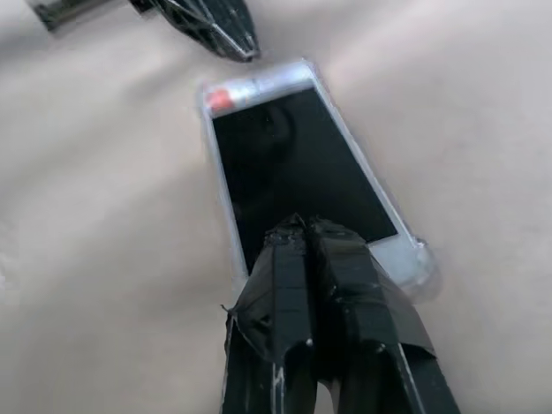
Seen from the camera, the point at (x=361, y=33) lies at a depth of 18 centimetres.
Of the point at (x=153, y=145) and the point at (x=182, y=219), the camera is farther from the point at (x=153, y=145).
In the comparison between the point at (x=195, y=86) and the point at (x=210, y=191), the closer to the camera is the point at (x=210, y=191).
